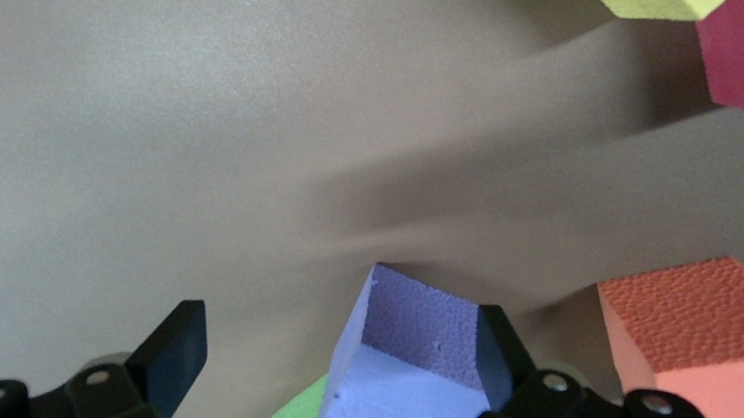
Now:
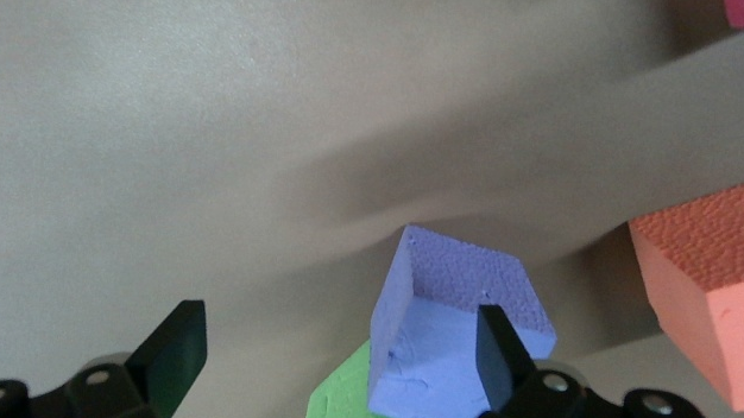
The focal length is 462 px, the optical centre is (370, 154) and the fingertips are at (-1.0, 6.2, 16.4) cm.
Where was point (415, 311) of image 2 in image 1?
[361, 358]
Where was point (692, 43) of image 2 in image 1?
[671, 114]
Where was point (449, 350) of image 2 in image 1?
[393, 399]
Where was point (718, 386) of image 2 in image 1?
out of view
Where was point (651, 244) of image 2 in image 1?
[614, 311]
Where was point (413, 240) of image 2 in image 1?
[376, 281]
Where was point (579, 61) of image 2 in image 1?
[558, 120]
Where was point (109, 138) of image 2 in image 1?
[107, 139]
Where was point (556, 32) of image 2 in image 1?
[535, 91]
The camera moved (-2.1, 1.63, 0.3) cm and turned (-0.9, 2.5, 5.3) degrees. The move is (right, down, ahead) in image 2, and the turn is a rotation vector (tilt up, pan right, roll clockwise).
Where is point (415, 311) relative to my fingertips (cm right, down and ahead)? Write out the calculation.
In image 1: (361, 358)
Lens distortion: small
With the camera's turn undone = (361, 358) rotated by (0.9, -2.5, -5.3) degrees = (359, 350)
Parallax in x = 359 - 415 = -56 px
Pixels from centre = 359 - 370 = -11 px
Depth = (focal length · move right - pixels from centre · move ahead) / parallax = (462 · (-2.1) - (-11) · 0.3) / (-56) = (-970.2 - (-3.3)) / (-56) = -966.9 / (-56) = 17.3 cm
Right of the camera = (x - centre x) · depth / focal length = (415 - 370) · 17.3 / 462 = 1.7 cm
Down from the camera = (y - centre y) · depth / focal length = (311 - 154) · 17.3 / 462 = 5.9 cm
Offset = (right, down, depth) - fingertips = (1.7, 5.9, 17.3) - (-1.0, 6.2, 16.4) = (2.7, -0.3, 0.9) cm
Between the fingers? maybe
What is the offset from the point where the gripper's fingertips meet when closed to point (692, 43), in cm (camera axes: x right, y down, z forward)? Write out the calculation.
In image 1: (671, 114)
Lens distortion: small
With the camera's turn undone = (671, 114) rotated by (0.9, -2.5, -5.3) degrees = (638, 82)
Parallax in x = 638 - 692 = -54 px
Pixels from centre = 638 - 370 = 268 px
Depth = (focal length · move right - pixels from centre · move ahead) / parallax = (462 · (-2.1) - 268 · 0.3) / (-54) = (-970.2 - 80.4) / (-54) = -1050.6 / (-54) = 19.5 cm
Right of the camera ≈ 13.8 cm
Down from the camera ≈ -4.7 cm
Offset = (right, down, depth) - fingertips = (13.8, -4.7, 19.5) - (-1.0, 6.2, 16.4) = (14.8, -10.9, 3.1) cm
Between the fingers? no
